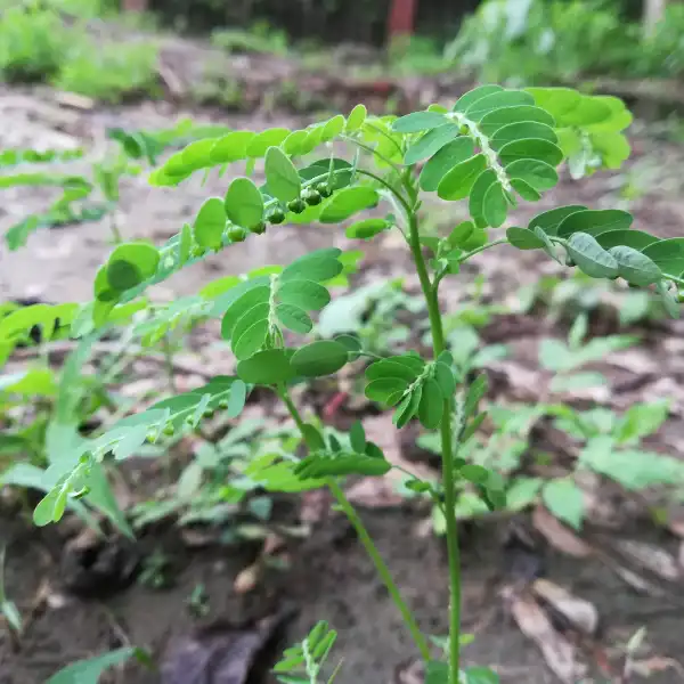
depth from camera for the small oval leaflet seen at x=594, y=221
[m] 0.137m
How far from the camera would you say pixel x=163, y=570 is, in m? 0.231m
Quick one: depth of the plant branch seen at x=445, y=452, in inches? 6.2in
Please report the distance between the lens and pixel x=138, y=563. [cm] 23.1cm
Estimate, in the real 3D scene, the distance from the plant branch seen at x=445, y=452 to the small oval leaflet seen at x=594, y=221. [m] 0.045m
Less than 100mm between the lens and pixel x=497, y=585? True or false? false
